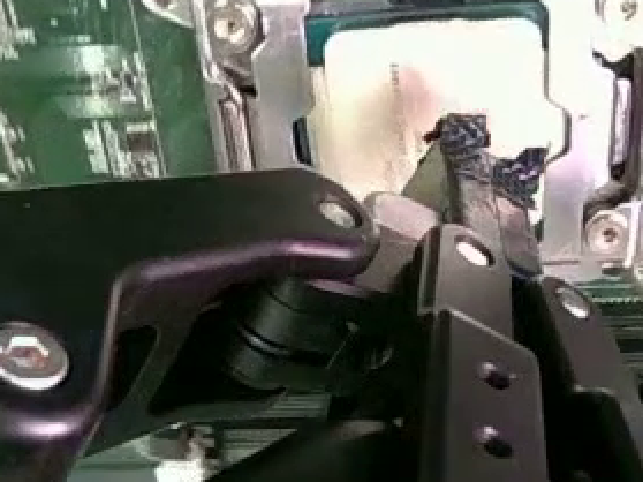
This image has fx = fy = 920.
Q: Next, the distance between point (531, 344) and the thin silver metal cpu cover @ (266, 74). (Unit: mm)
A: Just about 76 mm.
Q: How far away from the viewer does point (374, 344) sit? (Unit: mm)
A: That's 116 mm.
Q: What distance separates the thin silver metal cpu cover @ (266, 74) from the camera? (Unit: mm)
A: It's roughly 167 mm from the lens.
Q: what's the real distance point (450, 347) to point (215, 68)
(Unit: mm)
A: Straight line: 93 mm.
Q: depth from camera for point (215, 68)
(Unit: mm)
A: It's 169 mm away.
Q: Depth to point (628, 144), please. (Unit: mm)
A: 171 mm or so.
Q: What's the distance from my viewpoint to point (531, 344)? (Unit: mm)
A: It's about 116 mm away.
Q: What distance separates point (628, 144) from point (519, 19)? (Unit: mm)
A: I get 34 mm.
